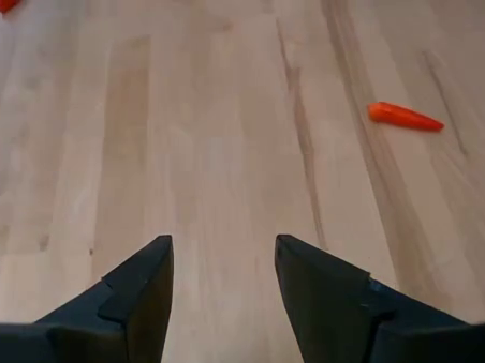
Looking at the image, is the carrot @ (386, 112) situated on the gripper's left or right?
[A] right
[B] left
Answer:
A
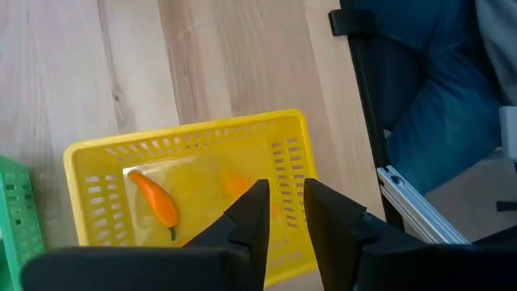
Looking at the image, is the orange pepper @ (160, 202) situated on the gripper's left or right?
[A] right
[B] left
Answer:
B
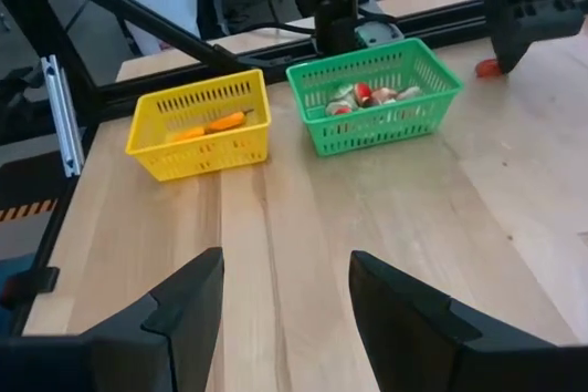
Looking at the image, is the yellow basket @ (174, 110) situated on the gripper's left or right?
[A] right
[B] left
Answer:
B
